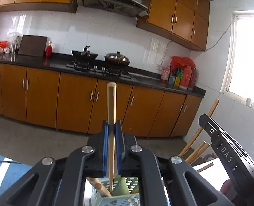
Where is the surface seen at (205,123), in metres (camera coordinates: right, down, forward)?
(0.119, 0.034, 0.169)

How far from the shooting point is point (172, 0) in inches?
49.37

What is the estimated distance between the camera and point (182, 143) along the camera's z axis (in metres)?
1.856

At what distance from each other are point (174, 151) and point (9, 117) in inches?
86.46

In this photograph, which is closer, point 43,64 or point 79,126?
point 43,64

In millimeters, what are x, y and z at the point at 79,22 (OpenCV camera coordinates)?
(-610, -1077, 1396)

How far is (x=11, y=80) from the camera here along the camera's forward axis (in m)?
0.939

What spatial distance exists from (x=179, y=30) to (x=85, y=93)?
4.753 feet

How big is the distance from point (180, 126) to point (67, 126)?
1545mm

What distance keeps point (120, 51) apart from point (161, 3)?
0.891m

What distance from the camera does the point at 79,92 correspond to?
1.216m

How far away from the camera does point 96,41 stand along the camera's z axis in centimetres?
156.0

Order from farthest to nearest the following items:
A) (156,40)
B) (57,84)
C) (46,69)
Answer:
(156,40) → (57,84) → (46,69)

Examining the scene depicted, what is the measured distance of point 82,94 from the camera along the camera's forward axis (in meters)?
1.235

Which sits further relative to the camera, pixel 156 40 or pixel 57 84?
pixel 156 40

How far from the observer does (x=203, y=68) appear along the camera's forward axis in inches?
68.37

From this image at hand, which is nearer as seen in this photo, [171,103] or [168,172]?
[168,172]

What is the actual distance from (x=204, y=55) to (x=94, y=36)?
5.604ft

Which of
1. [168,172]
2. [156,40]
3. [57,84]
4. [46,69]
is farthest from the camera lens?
[156,40]

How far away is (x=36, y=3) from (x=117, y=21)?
44.31 inches

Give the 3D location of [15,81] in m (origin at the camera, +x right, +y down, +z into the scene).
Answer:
(-1.146, -0.199, 0.962)

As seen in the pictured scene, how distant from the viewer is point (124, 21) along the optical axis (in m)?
1.560

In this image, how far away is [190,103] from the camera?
168.4cm
